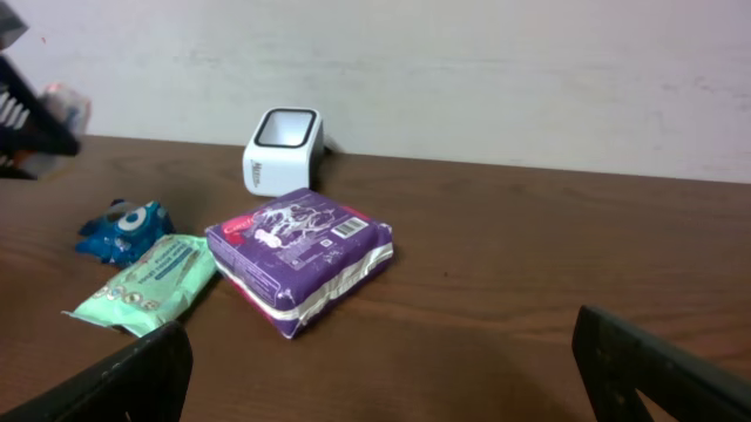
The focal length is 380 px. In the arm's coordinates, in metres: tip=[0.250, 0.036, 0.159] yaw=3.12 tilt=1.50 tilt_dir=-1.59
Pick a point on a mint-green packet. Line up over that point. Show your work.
Mint-green packet: pixel (149, 293)
Spot straight below the gripper: below the picture
Error right in the picture ~ -0.182 m
Error up in the picture ~ 0.168 m
Picture right, in the arm's axes = (cos(yaw), sin(yaw)) = (cos(3.12), sin(3.12)) = (-1.000, 0.022)
Picture up, in the arm's axes = (-sin(yaw), cos(yaw)) = (-0.022, -1.000)
Move = error right * picture right + error up * picture up = -0.182 * (-1.000, 0.022) + 0.168 * (-0.022, -1.000) = (0.178, -0.172) m
Target = tip + move = (0.250, 0.036) + (0.178, -0.172) = (0.428, -0.136) m
Length of the move = sqrt(0.178**2 + (-0.172)**2) = 0.248 m
Already lined up (within 0.02 m)? 0.248 >= 0.02, so no
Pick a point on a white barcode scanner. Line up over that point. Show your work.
White barcode scanner: pixel (283, 156)
Spot straight below the gripper: below the picture
Error right in the picture ~ -0.113 m
Error up in the picture ~ 0.374 m
Picture right, in the arm's axes = (cos(yaw), sin(yaw)) = (cos(3.12), sin(3.12)) = (-1.000, 0.022)
Picture up, in the arm's axes = (-sin(yaw), cos(yaw)) = (-0.022, -1.000)
Move = error right * picture right + error up * picture up = -0.113 * (-1.000, 0.022) + 0.374 * (-0.022, -1.000) = (0.105, -0.376) m
Target = tip + move = (0.250, 0.036) + (0.105, -0.376) = (0.355, -0.340) m
Length of the move = sqrt(0.105**2 + (-0.376)**2) = 0.390 m
Already lined up (within 0.02 m)? 0.390 >= 0.02, so no
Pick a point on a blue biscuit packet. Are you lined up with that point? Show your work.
Blue biscuit packet: pixel (121, 233)
Spot straight below the gripper: below the picture
Error right in the picture ~ -0.229 m
Error up in the picture ~ 0.220 m
Picture right, in the arm's axes = (cos(yaw), sin(yaw)) = (cos(3.12), sin(3.12)) = (-1.000, 0.022)
Picture up, in the arm's axes = (-sin(yaw), cos(yaw)) = (-0.022, -1.000)
Move = error right * picture right + error up * picture up = -0.229 * (-1.000, 0.022) + 0.220 * (-0.022, -1.000) = (0.224, -0.225) m
Target = tip + move = (0.250, 0.036) + (0.224, -0.225) = (0.474, -0.189) m
Length of the move = sqrt(0.224**2 + (-0.225)**2) = 0.317 m
Lined up (within 0.02 m)? 0.317 >= 0.02, so no
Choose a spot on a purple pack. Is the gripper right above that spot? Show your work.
Purple pack: pixel (300, 250)
Spot straight below the gripper: below the picture
Error right in the picture ~ -0.059 m
Error up in the picture ~ 0.188 m
Picture right, in the arm's axes = (cos(yaw), sin(yaw)) = (cos(3.12), sin(3.12)) = (-1.000, 0.022)
Picture up, in the arm's axes = (-sin(yaw), cos(yaw)) = (-0.022, -1.000)
Move = error right * picture right + error up * picture up = -0.059 * (-1.000, 0.022) + 0.188 * (-0.022, -1.000) = (0.055, -0.189) m
Target = tip + move = (0.250, 0.036) + (0.055, -0.189) = (0.305, -0.153) m
Length of the move = sqrt(0.055**2 + (-0.189)**2) = 0.197 m
Lined up (within 0.02 m)? 0.197 >= 0.02, so no
